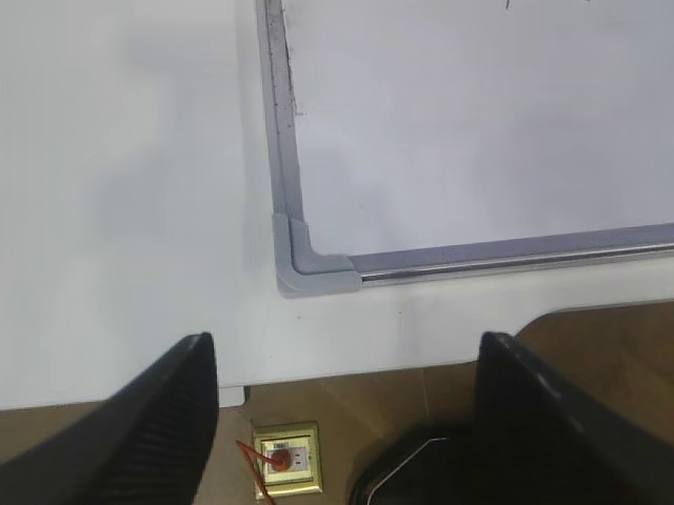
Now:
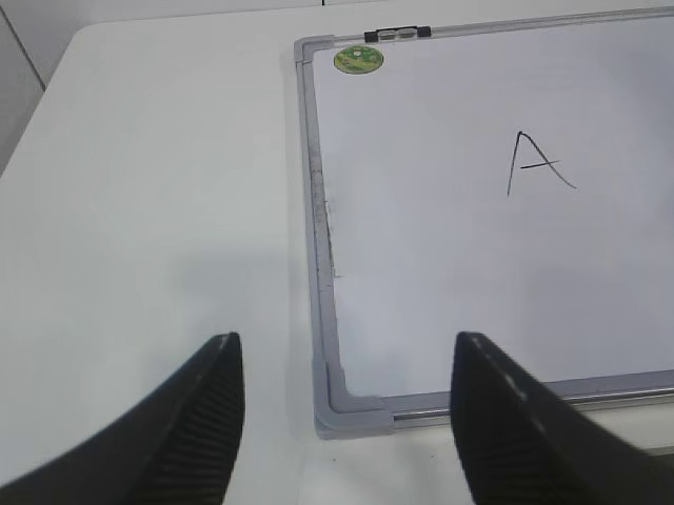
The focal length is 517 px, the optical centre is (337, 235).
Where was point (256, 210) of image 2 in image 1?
[195, 21]
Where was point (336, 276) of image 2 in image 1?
[298, 113]
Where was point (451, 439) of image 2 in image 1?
[420, 295]
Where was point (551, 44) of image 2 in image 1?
out of view
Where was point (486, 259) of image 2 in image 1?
[474, 92]
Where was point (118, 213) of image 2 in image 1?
[18, 22]
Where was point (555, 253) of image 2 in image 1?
[554, 84]
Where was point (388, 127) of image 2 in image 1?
out of view
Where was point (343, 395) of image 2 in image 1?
[308, 253]
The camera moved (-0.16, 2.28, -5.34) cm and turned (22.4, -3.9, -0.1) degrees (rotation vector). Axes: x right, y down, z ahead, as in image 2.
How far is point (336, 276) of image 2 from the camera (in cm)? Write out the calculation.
In image 1: (298, 113)
Lens distortion: small
Corrected for the turn = (298, 113) rotated by (-22.4, 3.9, 0.1) degrees = (334, 318)
Shift in y = 318 - 276 = 42 px
Pixels from centre = 318 - 235 = 83 px
Depth = (focal length · move down - pixels from centre · move ahead) / shift = (517 · 2.28 - 83 · (-5.34)) / 42 = (1178.76 - (-443.22)) / 42 = 1621.98 / 42 = 38.6 cm
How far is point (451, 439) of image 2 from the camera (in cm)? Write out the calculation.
In image 1: (420, 295)
Lens distortion: small
Corrected for the turn = (420, 295) rotated by (-22.4, 3.9, 0.1) degrees = (471, 525)
Shift in y = 525 - 439 = 86 px
Pixels from centre = 525 - 235 = 290 px
Depth = (focal length · move down - pixels from centre · move ahead) / shift = (517 · 2.28 - 290 · (-5.34)) / 86 = (1178.76 - (-1548.6)) / 86 = 2727.36 / 86 = 31.7 cm
